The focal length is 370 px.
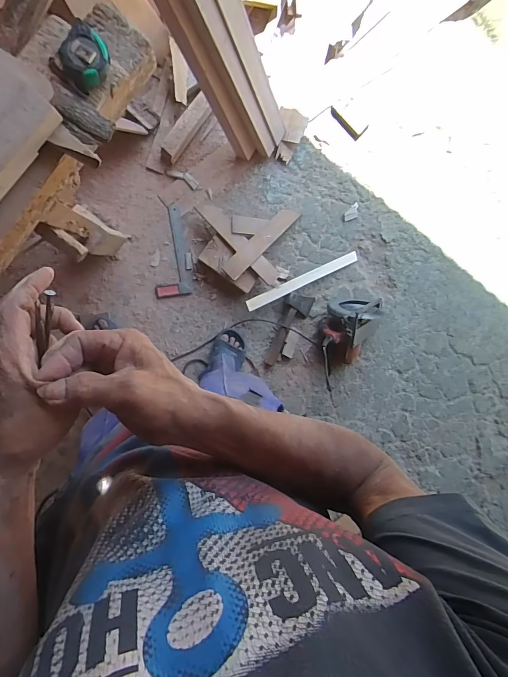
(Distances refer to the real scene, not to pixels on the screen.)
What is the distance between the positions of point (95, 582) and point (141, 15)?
1.349 m

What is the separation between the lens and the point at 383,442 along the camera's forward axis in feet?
4.954

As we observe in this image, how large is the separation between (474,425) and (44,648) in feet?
5.496

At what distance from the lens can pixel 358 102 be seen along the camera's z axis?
4.269 ft

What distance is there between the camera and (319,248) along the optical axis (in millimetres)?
1370

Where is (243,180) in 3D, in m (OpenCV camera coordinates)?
(-0.037, -0.553, 1.293)

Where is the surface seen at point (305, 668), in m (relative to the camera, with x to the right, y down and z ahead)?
(0.024, 0.156, 0.182)

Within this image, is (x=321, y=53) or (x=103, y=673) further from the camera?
(x=321, y=53)

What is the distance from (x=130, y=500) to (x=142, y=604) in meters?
0.111

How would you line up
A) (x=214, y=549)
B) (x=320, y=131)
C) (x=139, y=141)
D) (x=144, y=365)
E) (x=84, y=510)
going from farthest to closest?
1. (x=320, y=131)
2. (x=139, y=141)
3. (x=84, y=510)
4. (x=144, y=365)
5. (x=214, y=549)

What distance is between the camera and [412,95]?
4.382 feet

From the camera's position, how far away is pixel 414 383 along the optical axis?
147.3 cm

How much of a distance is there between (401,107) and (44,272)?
1.466m

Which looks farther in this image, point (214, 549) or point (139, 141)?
point (139, 141)

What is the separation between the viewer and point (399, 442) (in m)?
1.511

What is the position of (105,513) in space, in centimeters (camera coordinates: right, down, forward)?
(-13.8, 16.2, 34.9)

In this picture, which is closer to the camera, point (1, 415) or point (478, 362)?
point (1, 415)

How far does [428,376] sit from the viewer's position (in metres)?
1.494

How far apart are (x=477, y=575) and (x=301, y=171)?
1.323 meters

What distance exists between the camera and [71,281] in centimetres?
122.1

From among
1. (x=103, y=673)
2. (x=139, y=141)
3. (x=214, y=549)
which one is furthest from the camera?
(x=139, y=141)

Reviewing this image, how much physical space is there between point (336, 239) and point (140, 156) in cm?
73.3

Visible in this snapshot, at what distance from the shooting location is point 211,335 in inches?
52.81
